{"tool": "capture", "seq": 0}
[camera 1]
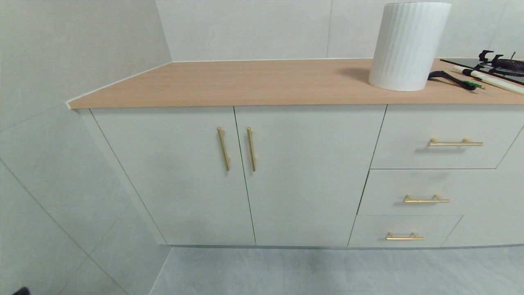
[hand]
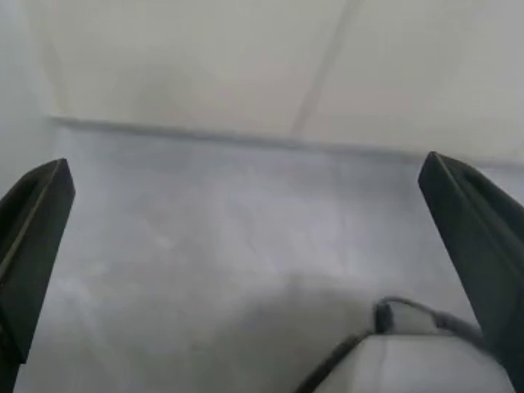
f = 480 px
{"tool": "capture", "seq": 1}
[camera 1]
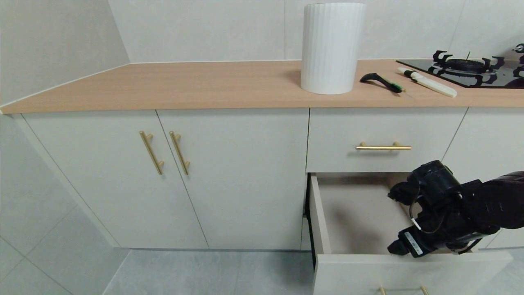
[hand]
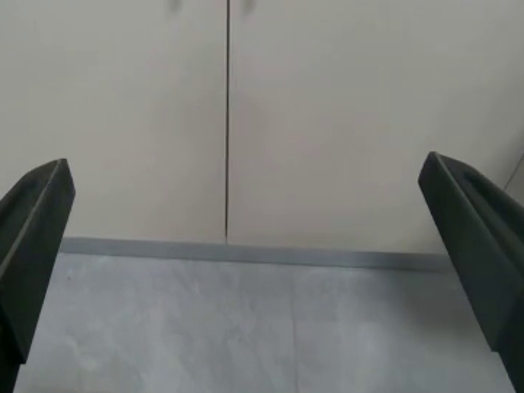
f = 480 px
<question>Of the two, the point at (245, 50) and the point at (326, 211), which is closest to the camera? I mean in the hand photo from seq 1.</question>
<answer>The point at (245, 50)</answer>
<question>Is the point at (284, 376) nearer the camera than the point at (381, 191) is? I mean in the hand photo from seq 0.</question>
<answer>Yes</answer>
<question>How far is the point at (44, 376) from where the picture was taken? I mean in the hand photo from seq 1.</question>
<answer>72.6 centimetres</answer>
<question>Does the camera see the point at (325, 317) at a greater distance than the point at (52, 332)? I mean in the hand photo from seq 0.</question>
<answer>Yes</answer>
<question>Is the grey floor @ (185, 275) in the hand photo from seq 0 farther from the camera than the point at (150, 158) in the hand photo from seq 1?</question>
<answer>Yes</answer>
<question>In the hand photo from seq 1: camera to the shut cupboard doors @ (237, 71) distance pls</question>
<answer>58.5 centimetres</answer>
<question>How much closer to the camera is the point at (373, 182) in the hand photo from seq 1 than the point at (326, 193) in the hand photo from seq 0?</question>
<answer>22.9 centimetres</answer>
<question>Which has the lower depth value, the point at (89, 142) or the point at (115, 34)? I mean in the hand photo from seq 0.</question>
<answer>The point at (115, 34)</answer>
